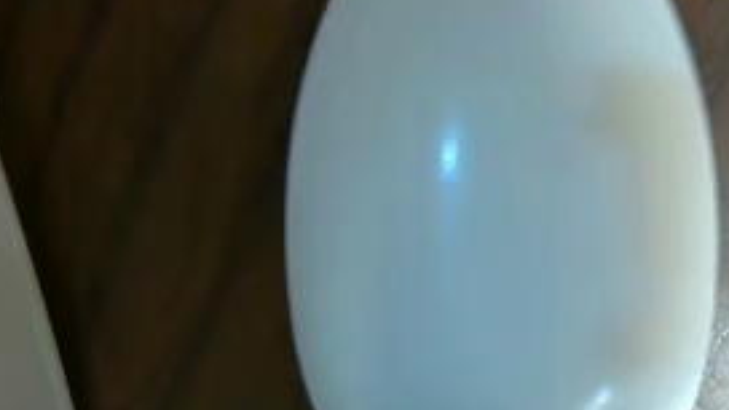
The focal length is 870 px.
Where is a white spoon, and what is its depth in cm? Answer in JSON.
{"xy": [502, 205], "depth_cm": 7.1}
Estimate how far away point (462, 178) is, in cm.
7.0
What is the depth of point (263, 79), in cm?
7.1
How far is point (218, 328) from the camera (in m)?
0.081
